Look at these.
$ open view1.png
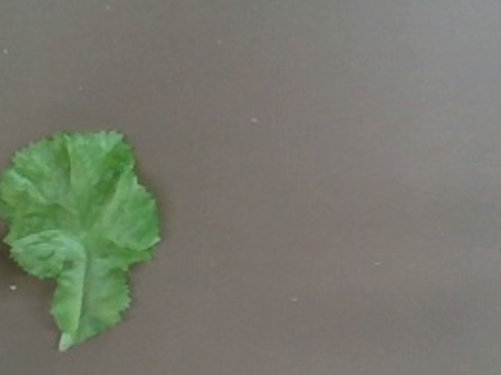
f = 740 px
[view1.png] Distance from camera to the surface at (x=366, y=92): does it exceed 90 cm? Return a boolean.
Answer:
False
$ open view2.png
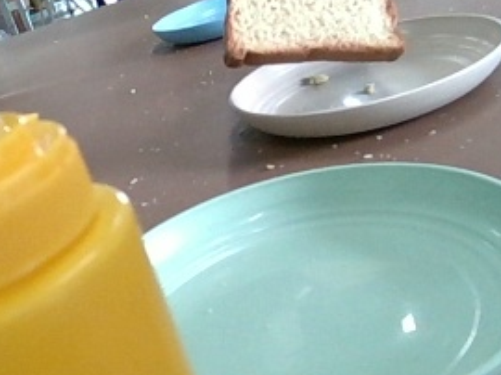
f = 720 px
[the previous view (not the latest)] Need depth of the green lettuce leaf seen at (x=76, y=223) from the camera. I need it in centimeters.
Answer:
54.0 cm.
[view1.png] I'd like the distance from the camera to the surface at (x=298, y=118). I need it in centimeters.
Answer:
55.7 cm.
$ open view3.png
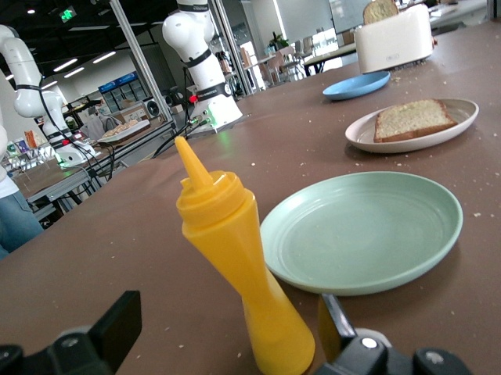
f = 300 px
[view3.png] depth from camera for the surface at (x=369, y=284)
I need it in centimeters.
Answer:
22.2 cm.
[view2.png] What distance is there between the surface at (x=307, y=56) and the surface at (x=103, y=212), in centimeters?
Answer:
37.8 cm.
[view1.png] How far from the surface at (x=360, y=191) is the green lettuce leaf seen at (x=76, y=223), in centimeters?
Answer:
21.6 cm.
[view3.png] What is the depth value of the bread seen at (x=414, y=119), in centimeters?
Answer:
49.5 cm.
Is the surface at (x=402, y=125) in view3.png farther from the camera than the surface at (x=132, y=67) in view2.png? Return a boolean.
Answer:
False
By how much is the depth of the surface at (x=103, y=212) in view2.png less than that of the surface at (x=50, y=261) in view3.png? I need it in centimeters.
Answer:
44.4 cm.
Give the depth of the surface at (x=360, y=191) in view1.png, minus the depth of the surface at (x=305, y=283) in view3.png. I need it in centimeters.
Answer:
32.9 cm.
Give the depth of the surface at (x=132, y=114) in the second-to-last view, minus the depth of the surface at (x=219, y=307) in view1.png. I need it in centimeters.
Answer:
12.4 cm.
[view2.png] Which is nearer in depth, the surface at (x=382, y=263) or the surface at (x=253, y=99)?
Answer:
The surface at (x=382, y=263).
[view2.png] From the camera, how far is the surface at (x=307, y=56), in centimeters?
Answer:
46.4 cm.
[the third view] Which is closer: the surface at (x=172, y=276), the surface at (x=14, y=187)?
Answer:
The surface at (x=172, y=276).
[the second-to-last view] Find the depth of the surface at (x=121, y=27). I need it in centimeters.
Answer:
126.9 cm.
